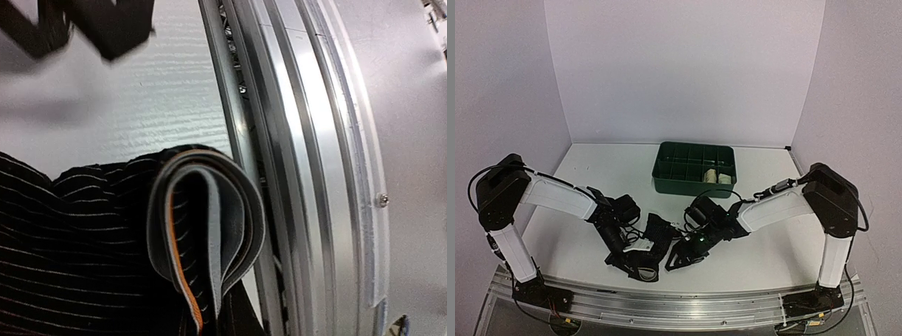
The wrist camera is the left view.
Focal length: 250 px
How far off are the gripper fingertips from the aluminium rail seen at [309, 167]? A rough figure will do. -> Approx. 3 in
